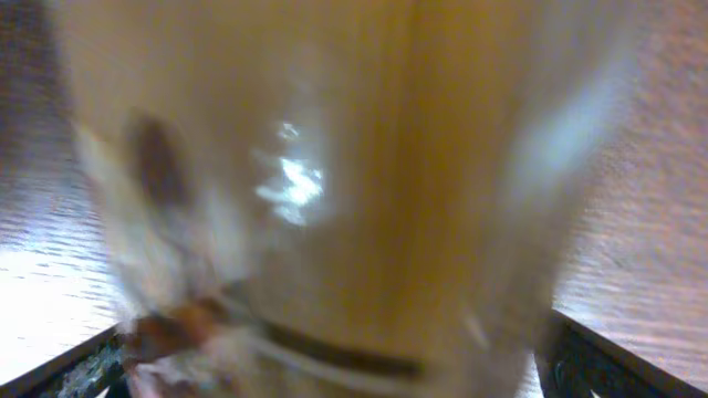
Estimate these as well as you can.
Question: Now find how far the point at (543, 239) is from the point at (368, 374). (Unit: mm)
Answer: 60 mm

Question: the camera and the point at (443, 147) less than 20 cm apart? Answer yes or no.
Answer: Yes

